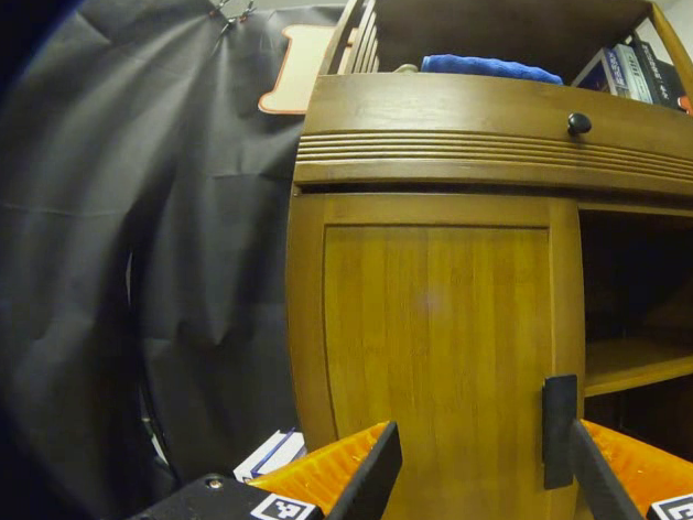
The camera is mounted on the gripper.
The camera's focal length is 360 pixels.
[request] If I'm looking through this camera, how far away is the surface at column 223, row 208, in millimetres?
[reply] 717 mm
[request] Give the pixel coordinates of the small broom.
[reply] This photo doesn't show any small broom.
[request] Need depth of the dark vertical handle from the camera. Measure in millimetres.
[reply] 222 mm
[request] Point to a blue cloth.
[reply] column 478, row 68
